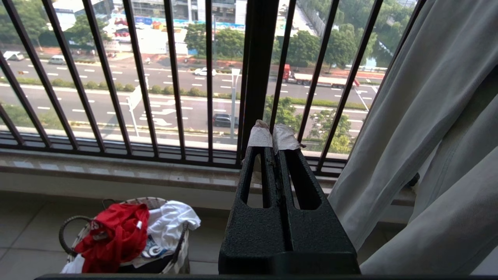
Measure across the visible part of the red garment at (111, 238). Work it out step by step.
True size: about 19.4 cm
Edges: (84, 238), (146, 238)
Size in pixels = 146 - 84 = 62 px
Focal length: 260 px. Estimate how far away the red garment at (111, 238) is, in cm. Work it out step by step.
Depth = focal length * true size / size in pixels = 260 * 19.4 / 62 = 81.4 cm
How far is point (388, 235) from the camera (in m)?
1.29
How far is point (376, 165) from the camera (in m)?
0.59
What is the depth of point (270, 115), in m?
1.05
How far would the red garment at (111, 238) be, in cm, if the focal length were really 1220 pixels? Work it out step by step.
Depth = focal length * true size / size in pixels = 1220 * 19.4 / 62 = 381.7 cm
